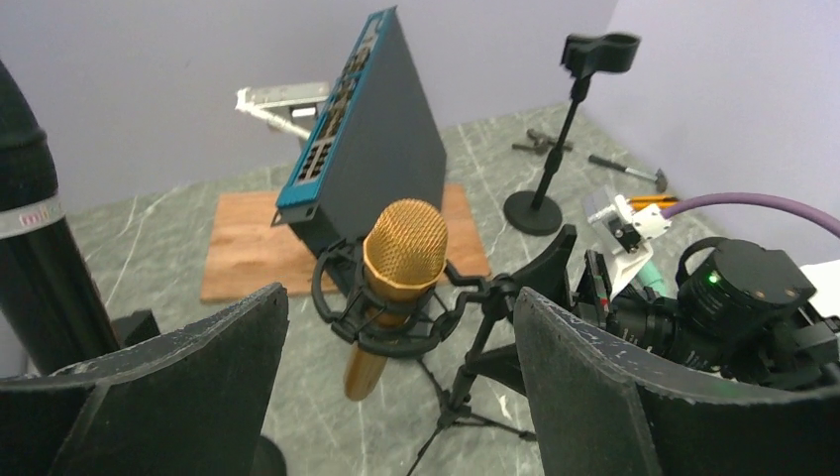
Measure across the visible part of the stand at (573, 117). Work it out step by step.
Physical size ≈ 33.2 cm
Edges: (529, 234), (604, 36)
Apparent size = √((604 - 529)² + (234 - 36)²) = 212 px
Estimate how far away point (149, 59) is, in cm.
61.7
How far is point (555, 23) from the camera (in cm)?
90.6
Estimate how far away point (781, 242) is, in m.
0.776
